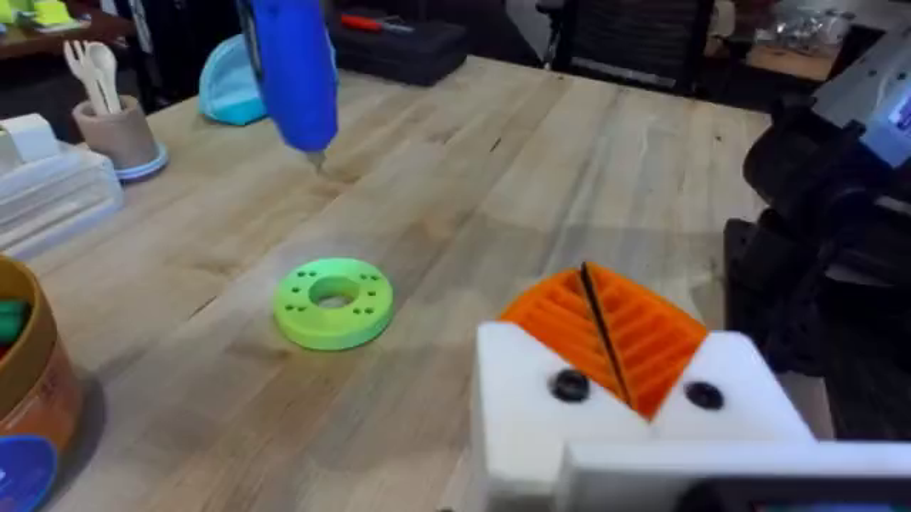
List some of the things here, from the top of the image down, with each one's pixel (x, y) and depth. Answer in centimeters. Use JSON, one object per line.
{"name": "red pliers", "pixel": [352, 22], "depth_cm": 81.6}
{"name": "black mesh chair", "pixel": [659, 44], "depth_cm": 164.7}
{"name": "black tool case", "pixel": [424, 56], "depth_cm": 77.8}
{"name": "teal pouch", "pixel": [228, 86], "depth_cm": 63.5}
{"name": "brown cup", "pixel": [124, 137], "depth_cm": 51.0}
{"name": "green plastic ring", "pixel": [299, 310], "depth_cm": 37.6}
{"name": "orange round container", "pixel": [40, 391], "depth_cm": 25.0}

